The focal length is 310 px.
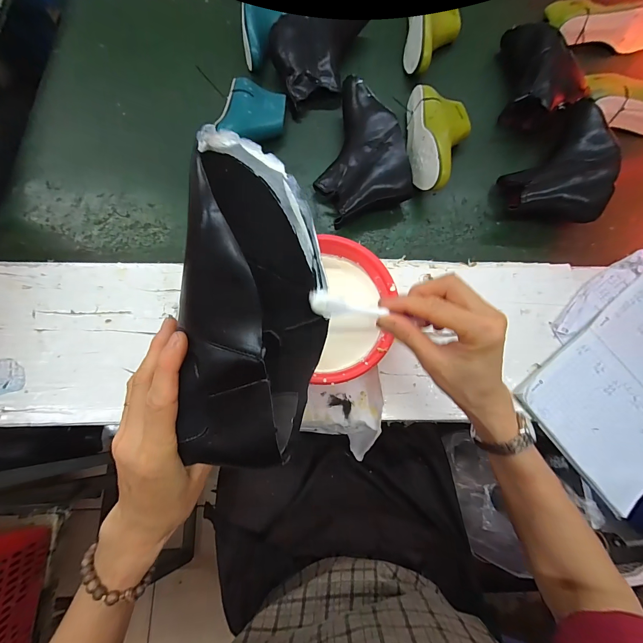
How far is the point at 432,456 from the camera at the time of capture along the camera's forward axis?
48.5cm

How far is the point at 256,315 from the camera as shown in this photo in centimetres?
20.1

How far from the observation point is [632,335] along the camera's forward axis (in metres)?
0.465

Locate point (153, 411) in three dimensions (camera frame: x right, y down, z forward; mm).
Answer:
(-113, 61, 209)

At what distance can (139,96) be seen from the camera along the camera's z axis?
62.5cm

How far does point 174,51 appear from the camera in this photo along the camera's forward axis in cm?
66.5

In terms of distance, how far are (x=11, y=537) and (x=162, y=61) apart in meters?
0.874

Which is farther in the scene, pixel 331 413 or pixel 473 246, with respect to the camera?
pixel 473 246

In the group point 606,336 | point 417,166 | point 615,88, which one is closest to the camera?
point 606,336

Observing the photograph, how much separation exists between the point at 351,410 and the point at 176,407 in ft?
0.854

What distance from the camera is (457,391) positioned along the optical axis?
0.266 m

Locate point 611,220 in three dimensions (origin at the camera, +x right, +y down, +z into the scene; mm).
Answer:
(526, -183, 560)

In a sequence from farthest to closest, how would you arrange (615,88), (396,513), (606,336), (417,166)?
(615,88) → (417,166) → (606,336) → (396,513)

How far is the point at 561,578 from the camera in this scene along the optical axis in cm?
28.7

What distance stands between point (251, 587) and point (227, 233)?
0.433 metres

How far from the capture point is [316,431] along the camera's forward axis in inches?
17.69

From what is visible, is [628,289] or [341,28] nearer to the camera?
[628,289]

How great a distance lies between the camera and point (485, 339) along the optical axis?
244 mm

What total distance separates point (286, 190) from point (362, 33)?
64.7 centimetres

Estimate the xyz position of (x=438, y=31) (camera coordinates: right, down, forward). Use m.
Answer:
(0.244, -0.602, 0.643)

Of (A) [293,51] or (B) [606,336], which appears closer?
(B) [606,336]

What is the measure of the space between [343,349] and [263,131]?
1.379 feet

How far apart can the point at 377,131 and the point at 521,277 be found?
338mm
